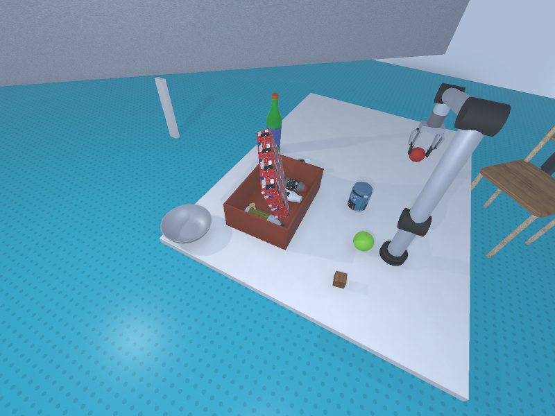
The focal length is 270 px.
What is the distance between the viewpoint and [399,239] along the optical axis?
0.90 m

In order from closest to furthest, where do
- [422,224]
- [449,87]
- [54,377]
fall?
[422,224], [449,87], [54,377]

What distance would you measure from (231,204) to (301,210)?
0.27m

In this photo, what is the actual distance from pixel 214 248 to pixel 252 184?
32.6cm

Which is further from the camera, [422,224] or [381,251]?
[381,251]

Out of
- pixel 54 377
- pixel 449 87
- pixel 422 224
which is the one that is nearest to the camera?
pixel 422 224

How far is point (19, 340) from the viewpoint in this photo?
1336mm

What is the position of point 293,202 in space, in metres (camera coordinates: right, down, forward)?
(0.071, -0.026, 1.160)

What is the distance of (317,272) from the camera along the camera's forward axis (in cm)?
93.4

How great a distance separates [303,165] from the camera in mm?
1172

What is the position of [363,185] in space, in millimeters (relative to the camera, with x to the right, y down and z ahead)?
(356, -93, 1096)

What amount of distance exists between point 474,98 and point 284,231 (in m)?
0.62

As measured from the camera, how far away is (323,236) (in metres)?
1.04

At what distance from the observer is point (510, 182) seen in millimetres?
1667

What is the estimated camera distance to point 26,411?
1152mm

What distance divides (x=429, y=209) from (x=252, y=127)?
7.643 feet

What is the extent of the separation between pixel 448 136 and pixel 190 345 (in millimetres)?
1877

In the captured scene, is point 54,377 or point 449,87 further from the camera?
point 54,377

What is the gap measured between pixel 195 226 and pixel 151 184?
133.3 cm

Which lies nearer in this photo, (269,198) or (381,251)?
(269,198)

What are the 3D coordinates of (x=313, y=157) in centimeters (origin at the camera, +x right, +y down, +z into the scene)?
(19.1, -26.3, 139.3)

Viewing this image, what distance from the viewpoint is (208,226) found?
101.5 cm

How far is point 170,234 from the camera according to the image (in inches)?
39.03
